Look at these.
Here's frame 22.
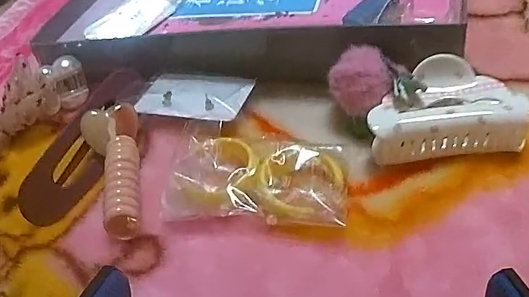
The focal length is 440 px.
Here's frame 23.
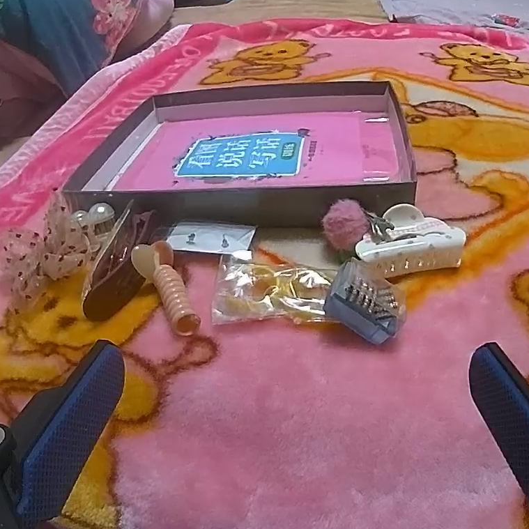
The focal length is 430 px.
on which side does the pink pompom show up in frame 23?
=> right
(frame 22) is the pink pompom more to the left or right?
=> right
